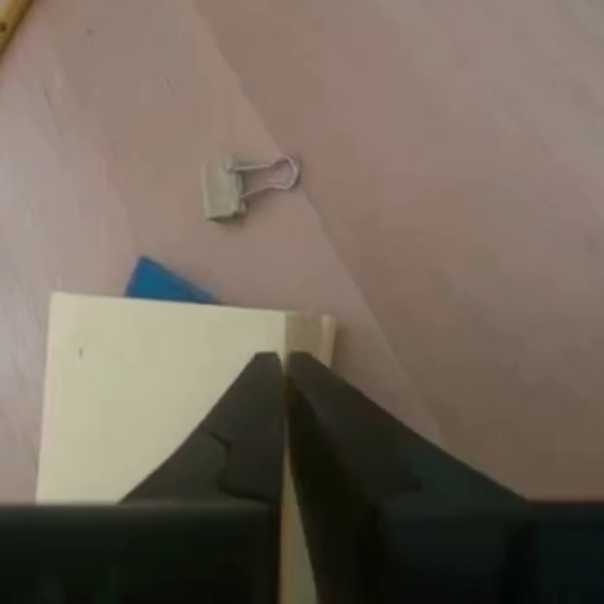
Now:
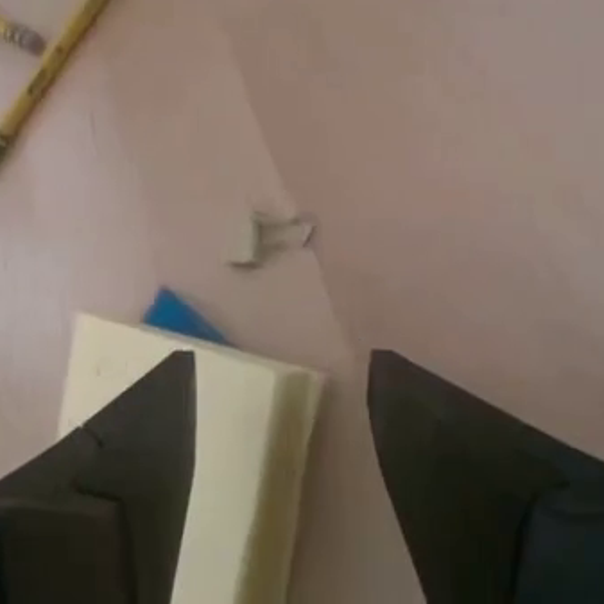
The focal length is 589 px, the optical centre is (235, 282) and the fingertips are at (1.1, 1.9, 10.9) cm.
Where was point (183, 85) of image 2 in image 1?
[143, 40]
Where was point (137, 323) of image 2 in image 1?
[118, 297]
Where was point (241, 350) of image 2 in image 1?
[235, 309]
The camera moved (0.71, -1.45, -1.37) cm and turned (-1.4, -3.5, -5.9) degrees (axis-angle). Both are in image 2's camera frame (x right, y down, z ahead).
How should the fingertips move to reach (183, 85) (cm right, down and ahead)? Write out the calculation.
Same point in image 1: (143, 40)
Lens distortion: small
Without the rotation = (143, 40) rotated by (1.4, 3.5, 5.9) degrees = (205, 18)
Shift in y = 18 − 85 = -67 px
Pixels from centre = 18 − 282 = -264 px
Depth = (focal length × move down − pixels from centre × move ahead) ÷ shift = (589 × (-1.45) − (-264) × (-1.37)) ÷ (-67) = (-854.05 − 361.68) ÷ (-67) = -1215.73 ÷ (-67) = 18.1 cm
Right of the camera = (x − centre x) × depth ÷ focal length = (183 − 235) × 18.1 ÷ 589 = -1.6 cm
Down from the camera = (y − centre y) × depth ÷ focal length = (85 − 282) × 18.1 ÷ 589 = -6.1 cm
From the fingertips = (right, down, depth) − fingertips = (-1.6, -6.1, 18.1) − (1.1, 1.9, 10.9) = (-2.7, -8.0, 7.2) cm
Would the fingertips close on that exact spot? no
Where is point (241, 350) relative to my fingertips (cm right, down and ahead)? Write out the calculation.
Same point in image 1: (235, 309)
Lens distortion: small
Without the rotation = (235, 309) rotated by (1.4, 3.5, 5.9) degrees = (269, 296)
Shift in y = 296 − 350 = -54 px
Pixels from centre = 296 − 282 = 14 px
Depth = (focal length × move down − pixels from centre × move ahead) ÷ shift = (589 × (-1.45) − 14 × (-1.37)) ÷ (-54) = (-854.05 − (-19.18)) ÷ (-54) = -834.87 ÷ (-54) = 15.5 cm
Right of the camera = (x − centre x) × depth ÷ focal length = (241 − 235) × 15.5 ÷ 589 = 0.2 cm
Down from the camera = (y − centre y) × depth ÷ focal length = (350 − 282) × 15.5 ÷ 589 = 1.8 cm
From the fingertips = (right, down, depth) − fingertips = (0.2, 1.8, 15.5) − (1.1, 1.9, 10.9) = (-0.9, -0.1, 4.6) cm
Would the fingertips close on that exact spot? no
